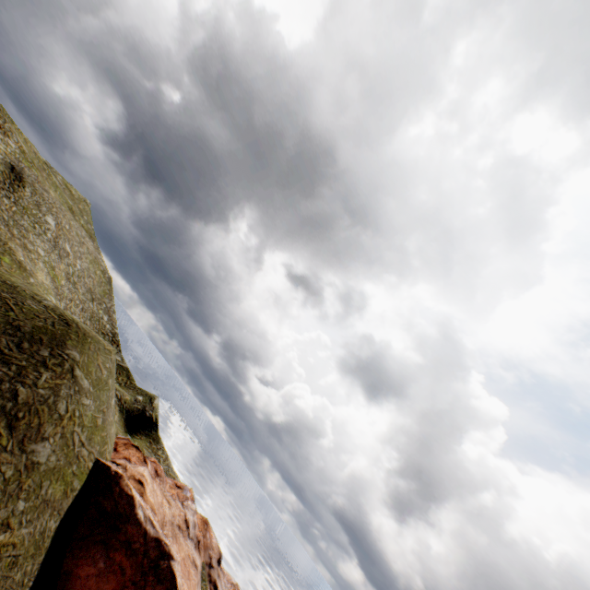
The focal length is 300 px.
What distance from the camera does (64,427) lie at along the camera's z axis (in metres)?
20.6

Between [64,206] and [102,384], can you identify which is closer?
[102,384]

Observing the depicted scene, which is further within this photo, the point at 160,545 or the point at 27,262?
the point at 27,262

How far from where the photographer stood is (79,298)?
4634 centimetres

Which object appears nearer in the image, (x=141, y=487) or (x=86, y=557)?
(x=86, y=557)

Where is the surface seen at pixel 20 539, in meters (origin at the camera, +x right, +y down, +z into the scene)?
(-15.46, 13.79, 16.62)

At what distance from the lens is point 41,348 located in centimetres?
2144

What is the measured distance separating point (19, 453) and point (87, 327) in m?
12.4

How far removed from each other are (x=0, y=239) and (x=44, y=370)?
19.2m

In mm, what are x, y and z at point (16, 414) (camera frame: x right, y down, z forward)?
(-17060, 7303, 18047)

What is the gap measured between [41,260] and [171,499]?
106 ft

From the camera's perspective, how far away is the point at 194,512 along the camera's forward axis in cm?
3297

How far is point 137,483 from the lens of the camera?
24.8 metres

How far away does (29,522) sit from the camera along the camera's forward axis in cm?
1722

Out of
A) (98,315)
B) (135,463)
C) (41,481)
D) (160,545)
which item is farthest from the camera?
(98,315)

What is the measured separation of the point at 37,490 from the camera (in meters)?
17.9

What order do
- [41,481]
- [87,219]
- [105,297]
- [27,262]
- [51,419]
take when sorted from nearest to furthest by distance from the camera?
1. [41,481]
2. [51,419]
3. [27,262]
4. [105,297]
5. [87,219]

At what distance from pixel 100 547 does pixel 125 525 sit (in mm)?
1712

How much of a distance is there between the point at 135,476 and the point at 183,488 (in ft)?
41.8

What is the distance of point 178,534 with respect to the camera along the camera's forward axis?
94.5ft

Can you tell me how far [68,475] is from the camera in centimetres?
2038

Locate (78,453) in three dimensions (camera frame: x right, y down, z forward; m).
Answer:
(-15.78, 11.54, 21.53)

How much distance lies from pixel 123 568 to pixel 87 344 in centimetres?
1650
